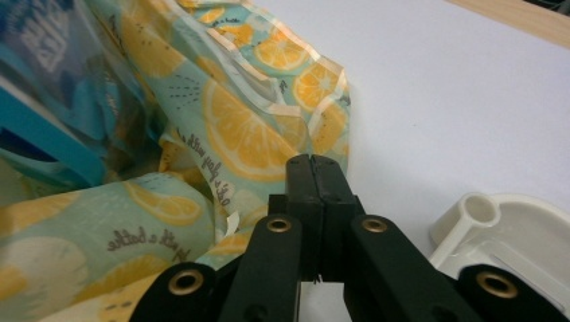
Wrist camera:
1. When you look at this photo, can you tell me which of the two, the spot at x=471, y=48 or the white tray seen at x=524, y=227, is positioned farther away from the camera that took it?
The spot at x=471, y=48
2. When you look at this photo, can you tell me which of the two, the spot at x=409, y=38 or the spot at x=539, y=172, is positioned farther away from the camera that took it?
The spot at x=409, y=38
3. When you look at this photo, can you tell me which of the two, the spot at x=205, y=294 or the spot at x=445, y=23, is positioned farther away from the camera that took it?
The spot at x=445, y=23
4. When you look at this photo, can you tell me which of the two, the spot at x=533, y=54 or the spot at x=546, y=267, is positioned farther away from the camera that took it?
The spot at x=533, y=54
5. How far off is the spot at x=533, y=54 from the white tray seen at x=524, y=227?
7.0 in
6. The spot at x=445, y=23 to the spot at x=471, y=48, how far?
1.5 in
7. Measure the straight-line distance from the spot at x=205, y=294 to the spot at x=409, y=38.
10.4 in
